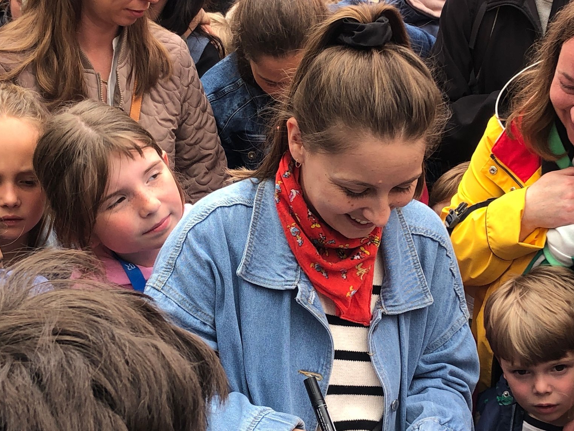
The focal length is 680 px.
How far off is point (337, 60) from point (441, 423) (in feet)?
2.96

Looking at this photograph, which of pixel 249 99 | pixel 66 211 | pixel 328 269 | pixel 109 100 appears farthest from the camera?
pixel 249 99

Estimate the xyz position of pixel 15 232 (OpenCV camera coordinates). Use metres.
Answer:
(-0.89, 0.05, 2.24)

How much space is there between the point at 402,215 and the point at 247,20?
5.12ft

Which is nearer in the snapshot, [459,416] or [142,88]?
[459,416]

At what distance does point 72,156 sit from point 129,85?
77cm

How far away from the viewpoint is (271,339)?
1.61 metres

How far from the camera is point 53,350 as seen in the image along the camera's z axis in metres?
0.83

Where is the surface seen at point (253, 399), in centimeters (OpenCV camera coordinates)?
(-8, 43, 160)

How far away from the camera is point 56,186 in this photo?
2047mm

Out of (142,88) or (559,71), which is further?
(142,88)

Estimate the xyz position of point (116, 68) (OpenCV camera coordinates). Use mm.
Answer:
(-672, -581, 2707)

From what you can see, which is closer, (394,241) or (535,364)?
(394,241)

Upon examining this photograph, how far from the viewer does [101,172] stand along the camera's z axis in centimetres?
200

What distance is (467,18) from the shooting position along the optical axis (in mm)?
2849

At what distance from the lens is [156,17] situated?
140 inches

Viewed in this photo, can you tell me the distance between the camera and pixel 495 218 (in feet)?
7.40

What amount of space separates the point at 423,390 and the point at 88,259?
0.93 m

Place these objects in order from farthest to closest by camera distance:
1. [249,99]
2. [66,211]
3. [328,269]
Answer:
[249,99]
[66,211]
[328,269]

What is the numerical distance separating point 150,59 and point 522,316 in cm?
170

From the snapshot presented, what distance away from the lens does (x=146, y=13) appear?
304 cm

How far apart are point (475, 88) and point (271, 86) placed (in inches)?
35.7

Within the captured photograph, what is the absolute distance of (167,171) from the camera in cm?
214
